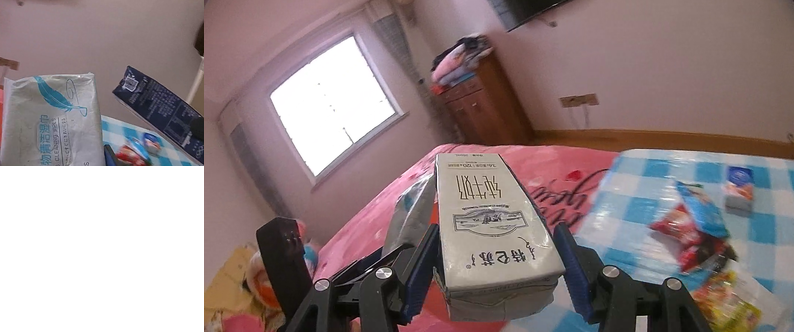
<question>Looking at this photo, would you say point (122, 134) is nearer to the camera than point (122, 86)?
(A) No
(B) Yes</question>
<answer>A</answer>
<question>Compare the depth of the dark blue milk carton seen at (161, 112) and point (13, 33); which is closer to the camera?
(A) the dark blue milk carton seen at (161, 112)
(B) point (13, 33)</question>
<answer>A</answer>
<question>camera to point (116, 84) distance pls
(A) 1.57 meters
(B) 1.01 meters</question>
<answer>A</answer>
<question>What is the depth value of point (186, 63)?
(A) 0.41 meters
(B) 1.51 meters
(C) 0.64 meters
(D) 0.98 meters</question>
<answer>B</answer>
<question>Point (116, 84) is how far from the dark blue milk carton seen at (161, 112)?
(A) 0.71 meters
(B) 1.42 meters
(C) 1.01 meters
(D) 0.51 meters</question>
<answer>B</answer>
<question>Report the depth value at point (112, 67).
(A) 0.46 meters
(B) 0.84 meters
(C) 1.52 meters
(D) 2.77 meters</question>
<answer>C</answer>
